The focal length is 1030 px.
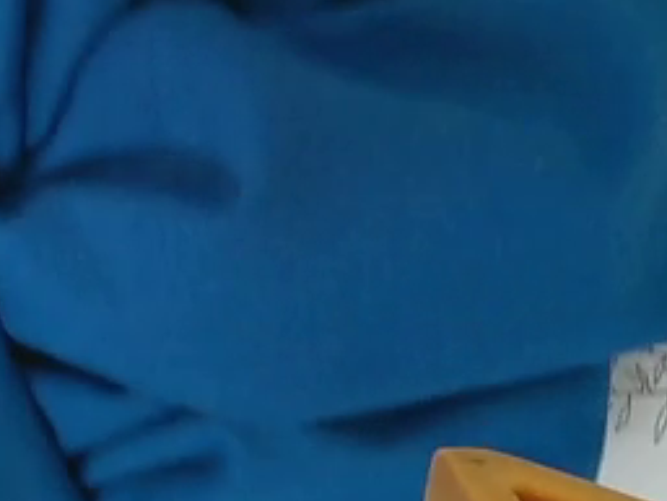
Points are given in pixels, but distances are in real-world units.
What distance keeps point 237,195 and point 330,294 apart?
0.064 ft

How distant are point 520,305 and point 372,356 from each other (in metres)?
0.023

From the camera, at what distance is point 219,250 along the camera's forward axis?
0.150 meters

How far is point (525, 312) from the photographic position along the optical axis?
0.158 m

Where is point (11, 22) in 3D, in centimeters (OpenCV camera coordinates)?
(-5.2, -3.7, 15.7)

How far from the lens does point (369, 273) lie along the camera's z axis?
0.496 ft

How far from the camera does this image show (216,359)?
0.155 m

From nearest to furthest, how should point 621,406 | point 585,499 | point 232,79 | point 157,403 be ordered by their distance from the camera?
point 585,499 < point 232,79 < point 157,403 < point 621,406

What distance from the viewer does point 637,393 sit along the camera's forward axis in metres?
0.206

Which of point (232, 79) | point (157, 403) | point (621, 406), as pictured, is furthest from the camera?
point (621, 406)

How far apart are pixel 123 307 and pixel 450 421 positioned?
5.4cm

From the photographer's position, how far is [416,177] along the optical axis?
15.1 centimetres

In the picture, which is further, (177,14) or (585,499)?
(177,14)

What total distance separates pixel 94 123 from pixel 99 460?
0.062 m

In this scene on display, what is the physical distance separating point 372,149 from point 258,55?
0.022 meters

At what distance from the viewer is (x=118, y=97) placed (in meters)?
0.156

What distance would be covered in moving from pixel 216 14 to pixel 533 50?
0.049 metres

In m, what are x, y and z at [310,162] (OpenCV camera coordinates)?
(-0.004, -0.013, 0.148)

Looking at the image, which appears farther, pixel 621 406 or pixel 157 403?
pixel 621 406

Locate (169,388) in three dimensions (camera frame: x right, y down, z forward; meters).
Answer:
(-0.026, 0.021, 0.160)

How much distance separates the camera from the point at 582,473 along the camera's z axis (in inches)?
7.02

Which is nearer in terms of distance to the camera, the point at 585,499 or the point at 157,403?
the point at 585,499

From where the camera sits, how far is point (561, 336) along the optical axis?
0.526 ft
